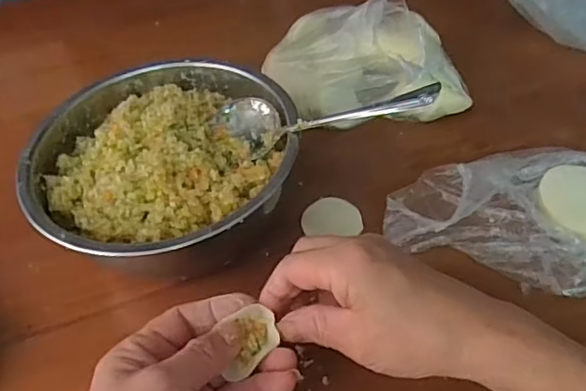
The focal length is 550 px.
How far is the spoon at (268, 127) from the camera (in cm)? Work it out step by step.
Opposite edges: (219, 118), (434, 102)
True size across the line of sight ≈ 14.1 cm
Size in the image = √((434 − 219)² + (118 − 102)²) = 216 px
Distance from the camera = focal length × true size / size in the image = 550 × 14.1 / 216 = 35.9 cm
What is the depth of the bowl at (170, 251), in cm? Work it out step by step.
Opposite edges: (16, 169), (292, 169)
True size across the line of sight ≈ 20.5 cm
Size in the image = 292 − 16 = 276 px
Distance from the camera = focal length × true size / size in the image = 550 × 20.5 / 276 = 40.9 cm
